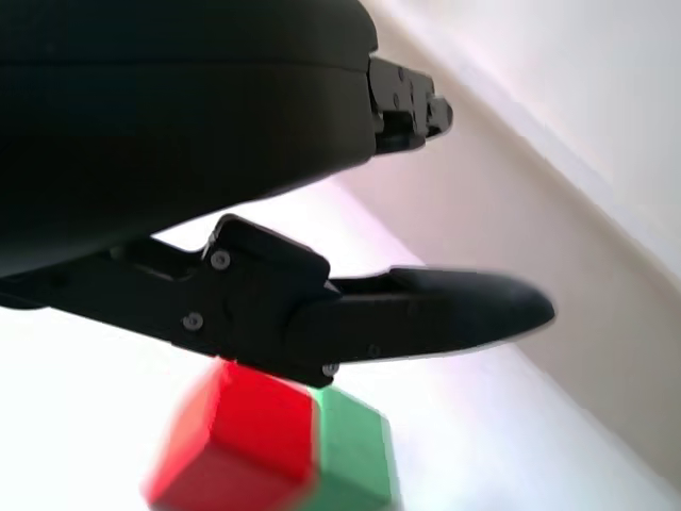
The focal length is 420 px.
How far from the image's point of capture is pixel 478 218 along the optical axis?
1.873 feet

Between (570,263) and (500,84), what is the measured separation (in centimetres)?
25.4

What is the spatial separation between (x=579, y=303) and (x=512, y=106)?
0.912ft

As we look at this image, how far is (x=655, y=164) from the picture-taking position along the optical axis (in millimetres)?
521

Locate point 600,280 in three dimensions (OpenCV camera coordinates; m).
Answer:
(0.349, 0.038, 0.552)

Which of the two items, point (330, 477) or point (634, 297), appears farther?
point (634, 297)

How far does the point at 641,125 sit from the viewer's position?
1.695 feet

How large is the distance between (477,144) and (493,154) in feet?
0.08

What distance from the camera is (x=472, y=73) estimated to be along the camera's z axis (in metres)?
0.54

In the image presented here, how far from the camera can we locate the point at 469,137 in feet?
1.81

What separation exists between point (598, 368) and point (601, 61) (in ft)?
1.33

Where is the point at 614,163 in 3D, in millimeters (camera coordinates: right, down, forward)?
(353, -113, 530)

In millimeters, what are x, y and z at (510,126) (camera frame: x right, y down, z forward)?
(222, -162, 538)

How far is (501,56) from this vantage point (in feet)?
1.75

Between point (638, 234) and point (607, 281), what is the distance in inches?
2.78

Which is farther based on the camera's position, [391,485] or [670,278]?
[670,278]

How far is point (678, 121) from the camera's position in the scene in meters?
0.51

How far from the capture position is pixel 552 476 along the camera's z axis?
36.2cm

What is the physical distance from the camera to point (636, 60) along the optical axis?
503 millimetres

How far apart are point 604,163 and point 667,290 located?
0.607 ft
